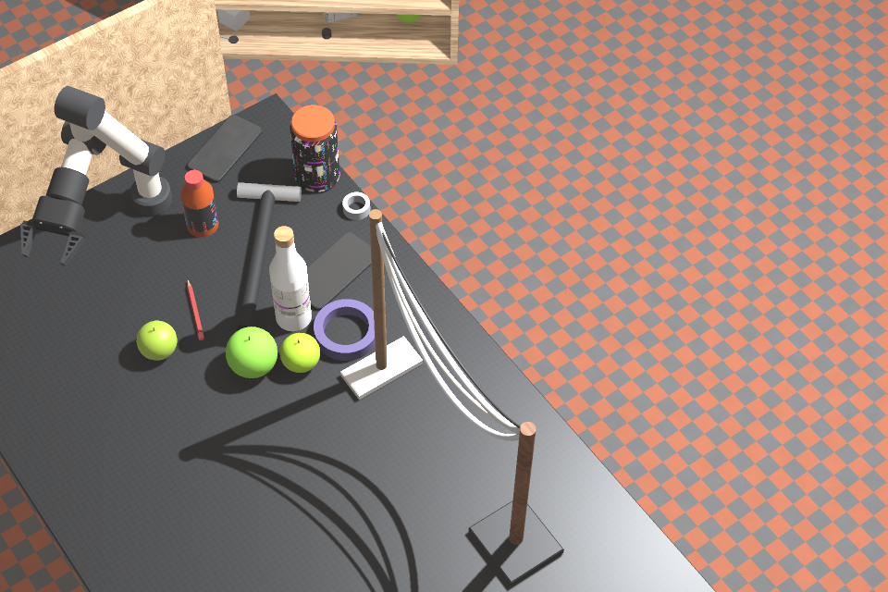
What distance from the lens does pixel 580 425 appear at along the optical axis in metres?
3.295

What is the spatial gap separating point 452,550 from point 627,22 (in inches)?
75.71

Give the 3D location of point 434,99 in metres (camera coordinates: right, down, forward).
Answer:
(-0.023, -0.471, 3.802)

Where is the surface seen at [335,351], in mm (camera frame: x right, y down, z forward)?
(-178, 90, 2592)

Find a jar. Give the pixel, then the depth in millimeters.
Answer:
[314, 148], 2704 millimeters

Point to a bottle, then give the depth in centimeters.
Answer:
(289, 283), 252.8 centimeters

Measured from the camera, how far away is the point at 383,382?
257.2 cm

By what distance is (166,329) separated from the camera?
2.574m

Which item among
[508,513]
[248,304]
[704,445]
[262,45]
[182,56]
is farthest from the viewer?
[262,45]

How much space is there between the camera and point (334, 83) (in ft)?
12.555

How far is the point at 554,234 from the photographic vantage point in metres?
3.576

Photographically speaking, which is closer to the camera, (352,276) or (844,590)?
(352,276)

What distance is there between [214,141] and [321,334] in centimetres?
47.7

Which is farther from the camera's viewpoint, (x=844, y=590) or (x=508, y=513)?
(x=844, y=590)

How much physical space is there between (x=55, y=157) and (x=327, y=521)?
102.7 centimetres

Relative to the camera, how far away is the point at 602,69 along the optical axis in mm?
3862

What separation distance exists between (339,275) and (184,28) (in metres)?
0.650

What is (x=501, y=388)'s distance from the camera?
258.3cm

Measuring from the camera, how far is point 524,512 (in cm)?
232.6
